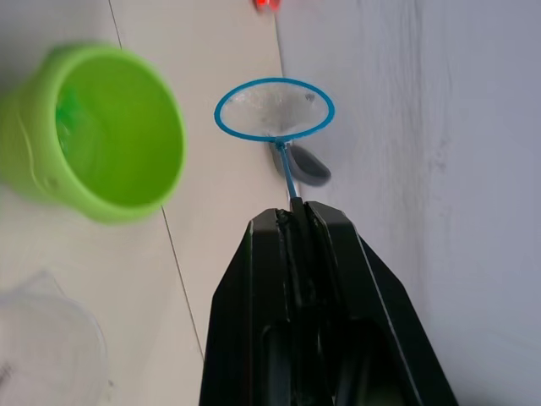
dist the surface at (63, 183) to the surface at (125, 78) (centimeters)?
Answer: 9.6
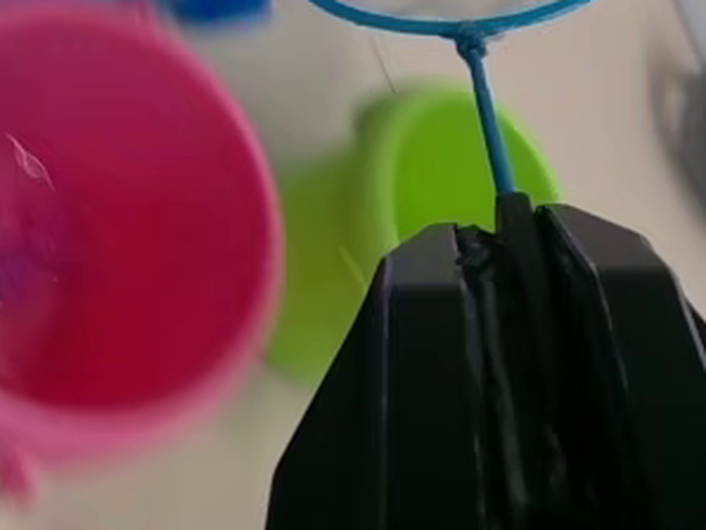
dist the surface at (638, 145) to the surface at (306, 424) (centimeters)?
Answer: 54.4
